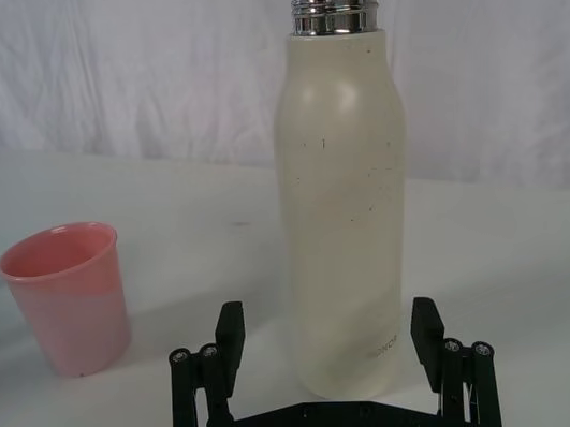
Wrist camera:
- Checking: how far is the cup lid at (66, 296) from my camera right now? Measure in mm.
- 247 millimeters.
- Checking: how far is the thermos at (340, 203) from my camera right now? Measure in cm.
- 19.1 centimeters.
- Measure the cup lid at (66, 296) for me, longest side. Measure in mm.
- 99 millimeters.
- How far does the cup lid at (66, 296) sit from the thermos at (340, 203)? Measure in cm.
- 17.8 centimeters.
